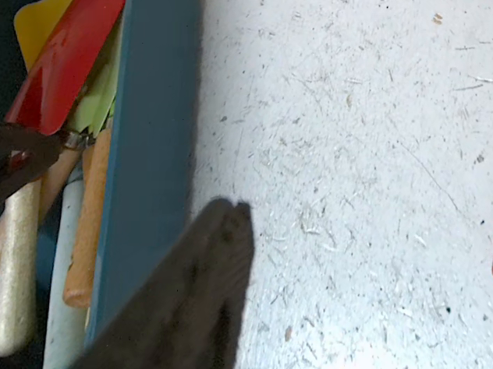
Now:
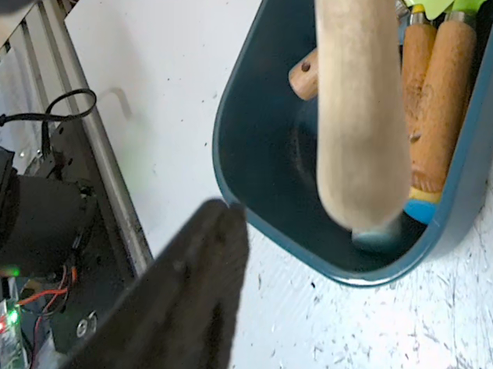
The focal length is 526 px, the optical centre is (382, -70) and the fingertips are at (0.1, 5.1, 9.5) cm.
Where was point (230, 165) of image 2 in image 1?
out of view
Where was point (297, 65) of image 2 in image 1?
out of view
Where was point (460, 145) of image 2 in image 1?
[101, 252]
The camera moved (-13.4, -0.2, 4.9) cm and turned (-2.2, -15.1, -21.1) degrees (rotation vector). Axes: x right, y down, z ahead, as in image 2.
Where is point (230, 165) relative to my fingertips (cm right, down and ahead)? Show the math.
Match in image 1: out of view, so can't triangulate
Estimated depth ≈ 30.2 cm
Right of the camera ≈ -8.8 cm
Down from the camera ≈ 12.7 cm
From the fingertips = (right, down, depth) − fingertips = (-8.8, 12.7, 30.2) − (0.1, 5.1, 9.5) = (-8.9, 7.6, 20.7) cm
If I closed now, would that point be between the fingertips? no
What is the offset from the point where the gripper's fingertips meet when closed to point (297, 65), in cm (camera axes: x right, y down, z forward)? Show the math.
Match in image 1: out of view, so can't triangulate
Estimated depth ≈ 34.2 cm
Right of the camera ≈ -5.6 cm
Down from the camera ≈ 8.2 cm
From the fingertips = (right, down, depth) − fingertips = (-5.6, 8.2, 34.2) − (0.1, 5.1, 9.5) = (-5.7, 3.1, 24.7) cm
If I closed now, would that point be between the fingertips? no
